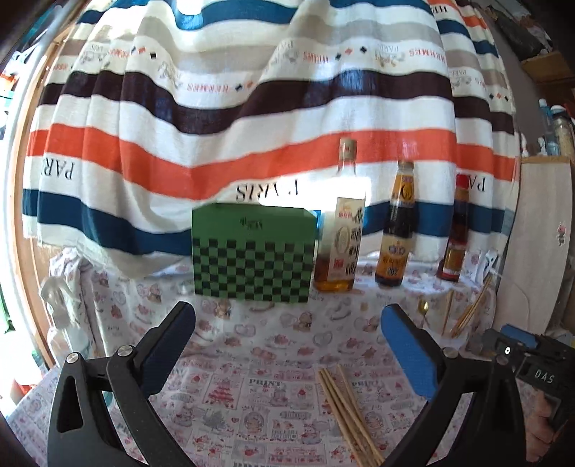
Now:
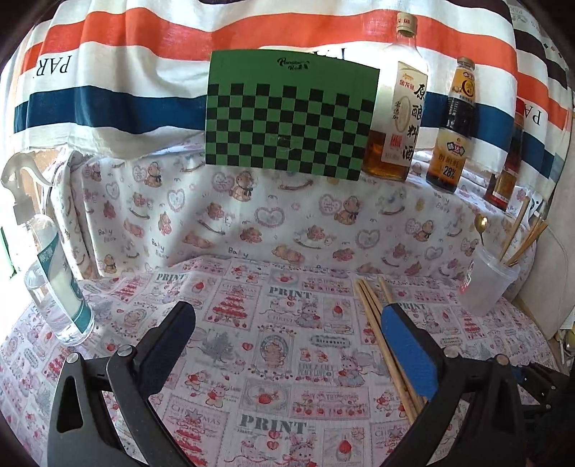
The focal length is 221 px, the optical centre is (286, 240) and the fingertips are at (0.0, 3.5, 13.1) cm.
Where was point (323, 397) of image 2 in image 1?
[290, 451]
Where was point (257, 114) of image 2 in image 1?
[229, 262]
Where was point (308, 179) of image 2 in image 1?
[270, 303]
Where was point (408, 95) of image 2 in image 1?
[346, 224]
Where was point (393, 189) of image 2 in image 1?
[338, 300]
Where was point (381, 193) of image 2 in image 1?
[328, 306]
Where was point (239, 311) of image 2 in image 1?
[227, 397]
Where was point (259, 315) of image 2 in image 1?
[242, 399]
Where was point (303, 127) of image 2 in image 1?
[262, 271]
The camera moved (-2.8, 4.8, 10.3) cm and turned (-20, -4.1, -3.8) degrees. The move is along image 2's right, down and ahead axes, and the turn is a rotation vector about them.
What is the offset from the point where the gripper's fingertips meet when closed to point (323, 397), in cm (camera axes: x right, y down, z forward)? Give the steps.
Match in image 1: (290, 451)
Lens distortion: too large to triangulate
Depth by eye ≈ 16.0 cm
Right of the camera ≈ 3.4 cm
Down from the camera ≈ 14.2 cm
From the fingertips = (right, down, depth) − fingertips = (3.4, 14.2, 16.0) − (0.0, 3.5, 13.1) = (3.4, 10.7, 2.9) cm
Would the fingertips close on that exact spot? no
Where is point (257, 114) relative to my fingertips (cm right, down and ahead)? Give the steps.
Match in image 1: (229, 262)
Lens distortion: too large to triangulate
Depth by eye ≈ 19.6 cm
Right of the camera ≈ -2.9 cm
Down from the camera ≈ -12.7 cm
From the fingertips = (right, down, depth) − fingertips = (-2.9, -12.7, 19.6) − (0.0, 3.5, 13.1) = (-2.9, -16.2, 6.5) cm
Would the fingertips close on that exact spot? no
